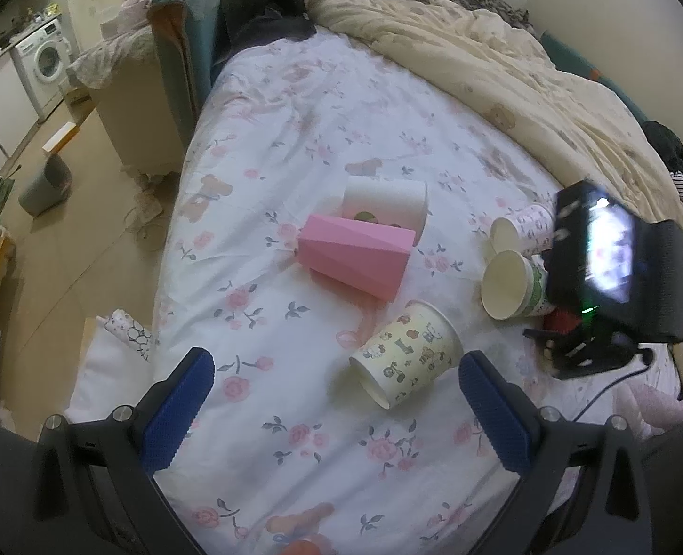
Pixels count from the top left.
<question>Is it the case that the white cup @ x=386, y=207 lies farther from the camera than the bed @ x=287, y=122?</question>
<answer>Nope</answer>
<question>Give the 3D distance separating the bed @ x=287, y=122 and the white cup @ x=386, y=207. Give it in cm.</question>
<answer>22.0 cm or so.</answer>
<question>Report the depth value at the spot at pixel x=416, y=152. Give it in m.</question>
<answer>Around 0.395 m.</answer>
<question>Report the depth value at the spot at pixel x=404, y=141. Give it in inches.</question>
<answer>I'd estimate 15.8 in.</answer>
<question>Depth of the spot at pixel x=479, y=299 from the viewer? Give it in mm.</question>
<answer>Maybe 299 mm.</answer>
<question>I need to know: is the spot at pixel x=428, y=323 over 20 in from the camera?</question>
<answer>Nope</answer>
